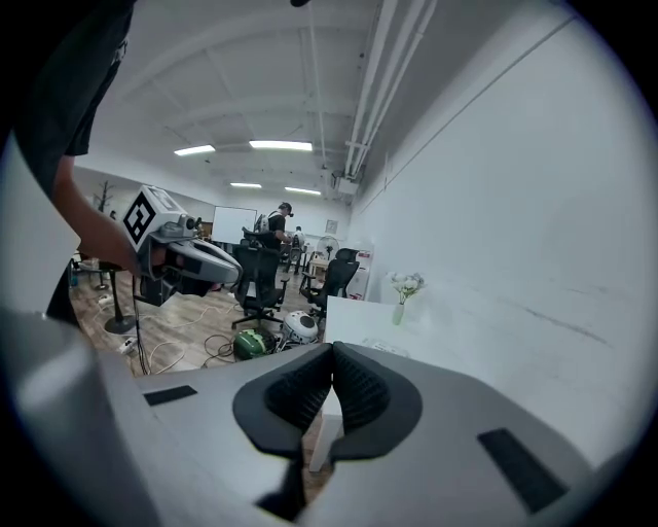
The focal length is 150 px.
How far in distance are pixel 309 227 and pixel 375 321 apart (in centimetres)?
443.3

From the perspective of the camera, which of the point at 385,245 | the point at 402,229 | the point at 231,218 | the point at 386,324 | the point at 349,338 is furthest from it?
the point at 231,218

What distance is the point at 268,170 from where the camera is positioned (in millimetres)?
4300

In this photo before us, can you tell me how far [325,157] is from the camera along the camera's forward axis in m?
3.409

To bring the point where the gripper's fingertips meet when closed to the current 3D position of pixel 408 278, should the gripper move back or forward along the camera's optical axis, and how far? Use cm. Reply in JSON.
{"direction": "forward", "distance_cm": 71.4}

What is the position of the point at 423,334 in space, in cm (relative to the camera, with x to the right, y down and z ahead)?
(52.5, 40.1, 78.1)

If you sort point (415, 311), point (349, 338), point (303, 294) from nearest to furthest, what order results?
point (349, 338), point (415, 311), point (303, 294)

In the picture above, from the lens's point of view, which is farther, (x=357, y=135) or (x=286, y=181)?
(x=286, y=181)

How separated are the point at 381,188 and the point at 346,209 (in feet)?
8.942

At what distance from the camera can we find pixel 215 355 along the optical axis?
3.916ft

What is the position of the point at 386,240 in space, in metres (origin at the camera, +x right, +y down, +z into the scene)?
(0.686, -0.304, 1.901)

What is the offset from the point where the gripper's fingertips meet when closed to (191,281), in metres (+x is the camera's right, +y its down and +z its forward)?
(-0.207, -0.027, 0.084)

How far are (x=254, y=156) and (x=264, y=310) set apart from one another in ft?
13.454

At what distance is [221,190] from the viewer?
468.1cm

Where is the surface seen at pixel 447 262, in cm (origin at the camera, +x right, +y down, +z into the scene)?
(67.8, -0.8, 79.1)

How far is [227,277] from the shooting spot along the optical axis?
0.191 metres

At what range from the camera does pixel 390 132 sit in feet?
7.163

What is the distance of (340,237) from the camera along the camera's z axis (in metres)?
5.003

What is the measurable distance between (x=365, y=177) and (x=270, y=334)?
4067 mm

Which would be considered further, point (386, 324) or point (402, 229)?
point (402, 229)

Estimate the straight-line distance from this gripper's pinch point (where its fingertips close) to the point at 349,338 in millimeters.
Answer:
651

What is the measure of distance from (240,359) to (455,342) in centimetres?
171.6

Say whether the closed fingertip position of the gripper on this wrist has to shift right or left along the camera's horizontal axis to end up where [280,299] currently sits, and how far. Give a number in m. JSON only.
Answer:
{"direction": "left", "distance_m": 0.650}

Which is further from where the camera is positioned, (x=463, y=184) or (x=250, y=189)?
(x=250, y=189)

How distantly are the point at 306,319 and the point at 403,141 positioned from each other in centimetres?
265.8

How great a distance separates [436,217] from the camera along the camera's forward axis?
0.947 metres

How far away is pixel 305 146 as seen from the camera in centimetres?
242.9
